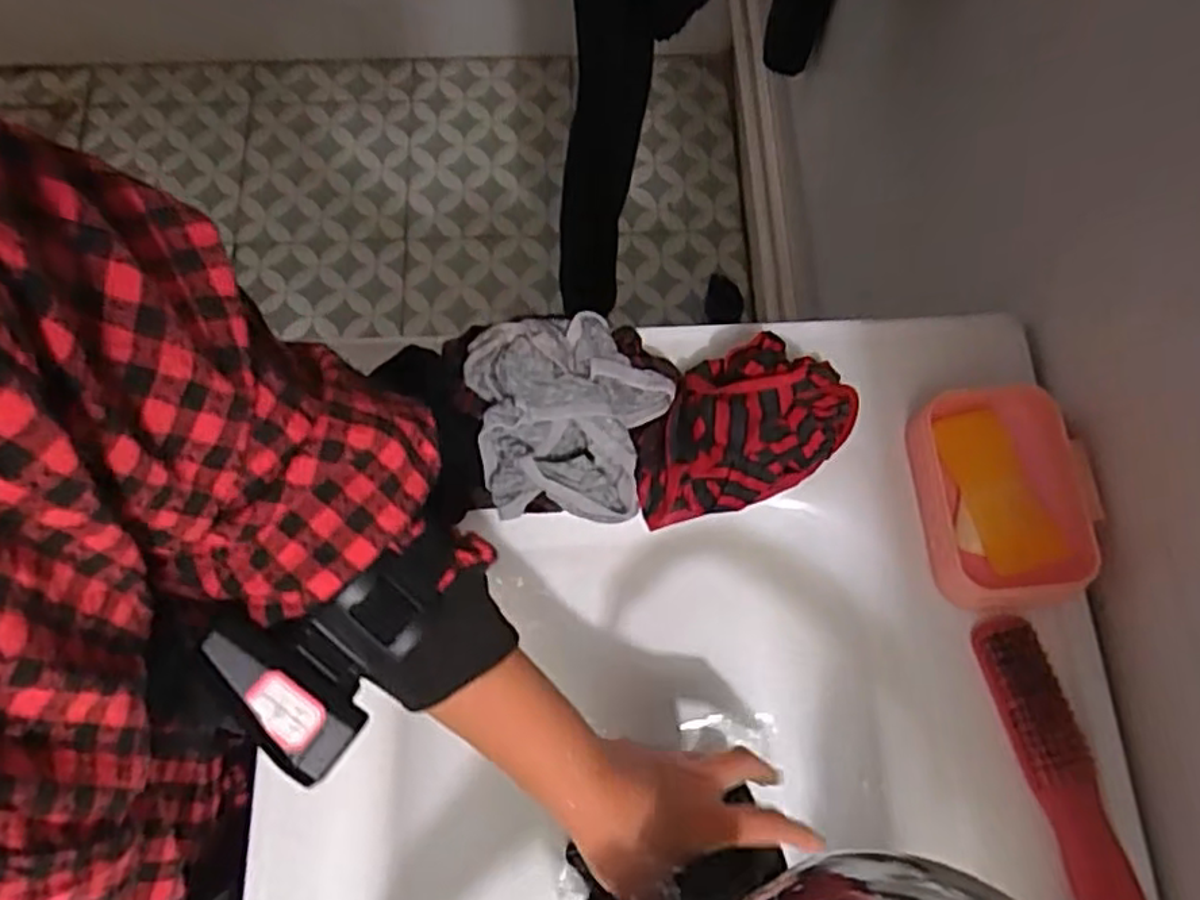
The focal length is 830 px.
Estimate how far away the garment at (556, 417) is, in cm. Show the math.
Endpoints: (466, 385), (675, 385)
Physical size ≈ 12.3 cm
Size in pixels = 675 - 466 = 209 px
Depth = focal length · physical size / size in pixels = 830 · 12.3 / 209 = 48.8 cm
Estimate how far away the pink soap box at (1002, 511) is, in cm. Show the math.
Endpoints: (1002, 386), (1002, 610)
Physical size ≈ 13.1 cm
Size in pixels = 610 - 386 = 224 px
Depth = focal length · physical size / size in pixels = 830 · 13.1 / 224 = 48.5 cm
